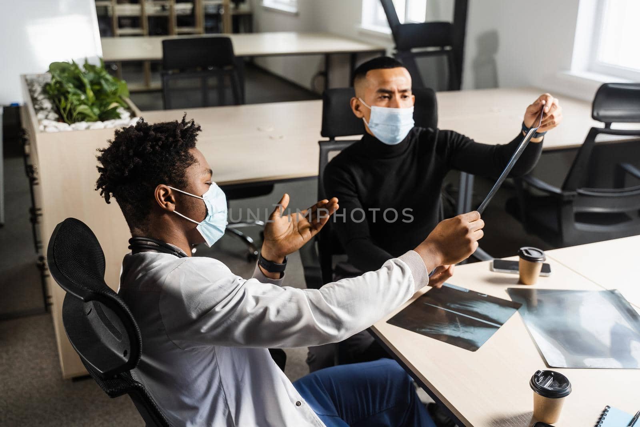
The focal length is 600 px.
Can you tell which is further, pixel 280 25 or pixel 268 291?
pixel 280 25

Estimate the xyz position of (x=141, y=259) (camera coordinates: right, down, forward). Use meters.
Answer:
(-0.32, 0.08, 1.06)

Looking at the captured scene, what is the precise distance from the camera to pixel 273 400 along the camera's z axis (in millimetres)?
1138

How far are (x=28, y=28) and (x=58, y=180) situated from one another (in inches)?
96.2

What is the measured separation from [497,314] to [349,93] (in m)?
1.05

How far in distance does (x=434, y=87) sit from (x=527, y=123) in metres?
2.61

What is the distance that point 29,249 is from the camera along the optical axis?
3393mm

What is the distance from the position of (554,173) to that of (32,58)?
350 cm

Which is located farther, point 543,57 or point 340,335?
point 543,57

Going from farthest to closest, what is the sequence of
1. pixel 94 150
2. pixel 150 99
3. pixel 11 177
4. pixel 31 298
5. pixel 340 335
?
1. pixel 150 99
2. pixel 11 177
3. pixel 31 298
4. pixel 94 150
5. pixel 340 335

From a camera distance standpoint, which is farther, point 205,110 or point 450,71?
point 450,71

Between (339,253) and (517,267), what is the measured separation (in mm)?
657

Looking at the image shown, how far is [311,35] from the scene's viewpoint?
6.15 metres

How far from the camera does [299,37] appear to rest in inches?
233

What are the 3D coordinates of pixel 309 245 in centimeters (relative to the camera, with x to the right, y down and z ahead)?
(-4, 11, 203)

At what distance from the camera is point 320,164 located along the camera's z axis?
211 centimetres

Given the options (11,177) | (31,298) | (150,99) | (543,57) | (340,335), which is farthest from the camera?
(150,99)

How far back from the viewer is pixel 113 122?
2170 millimetres

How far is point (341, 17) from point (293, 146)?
408 cm

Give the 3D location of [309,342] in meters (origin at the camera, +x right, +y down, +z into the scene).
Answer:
(-0.02, 0.22, 1.03)

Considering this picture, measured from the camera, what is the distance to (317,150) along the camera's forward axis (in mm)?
2672

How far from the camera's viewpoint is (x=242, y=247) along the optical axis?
345 centimetres

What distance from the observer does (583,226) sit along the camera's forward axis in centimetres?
244
